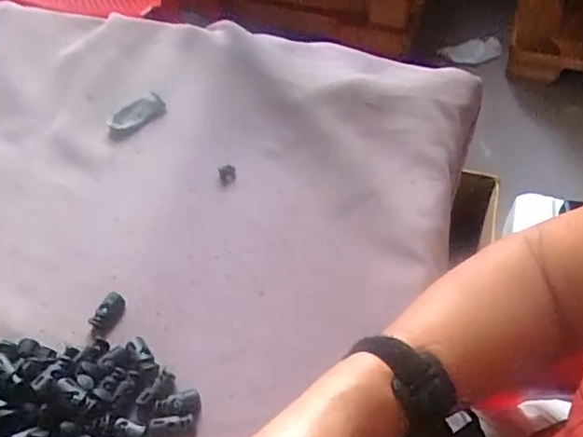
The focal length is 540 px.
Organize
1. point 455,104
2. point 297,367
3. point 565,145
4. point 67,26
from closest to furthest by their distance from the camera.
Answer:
point 297,367, point 455,104, point 67,26, point 565,145

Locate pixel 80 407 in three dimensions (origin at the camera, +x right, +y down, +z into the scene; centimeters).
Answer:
(-12.7, 11.4, 33.3)

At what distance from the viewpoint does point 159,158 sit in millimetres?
494

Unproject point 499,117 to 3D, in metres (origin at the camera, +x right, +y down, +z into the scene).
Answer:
(0.540, -0.262, 1.366)

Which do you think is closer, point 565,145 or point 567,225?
point 567,225

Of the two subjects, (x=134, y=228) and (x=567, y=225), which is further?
(x=134, y=228)

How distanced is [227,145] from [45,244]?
0.170 metres

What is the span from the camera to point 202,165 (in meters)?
0.483

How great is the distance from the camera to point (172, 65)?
1.834 ft

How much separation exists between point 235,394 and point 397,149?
247 mm

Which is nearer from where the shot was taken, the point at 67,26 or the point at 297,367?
the point at 297,367

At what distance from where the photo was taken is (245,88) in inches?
20.55

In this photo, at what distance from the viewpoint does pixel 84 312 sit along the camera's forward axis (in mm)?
403

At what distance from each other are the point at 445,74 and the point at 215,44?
0.802 ft

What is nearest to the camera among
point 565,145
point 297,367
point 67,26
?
point 297,367

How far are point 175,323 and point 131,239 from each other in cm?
9.0

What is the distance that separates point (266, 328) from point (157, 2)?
35.96 inches

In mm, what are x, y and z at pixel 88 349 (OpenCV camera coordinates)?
(-137, 89, 372)

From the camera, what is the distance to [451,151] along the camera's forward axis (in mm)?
483

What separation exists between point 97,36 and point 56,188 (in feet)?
0.713

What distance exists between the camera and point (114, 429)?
33.7 centimetres

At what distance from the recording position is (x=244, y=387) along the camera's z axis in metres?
0.358

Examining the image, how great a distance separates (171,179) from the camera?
47.8 centimetres
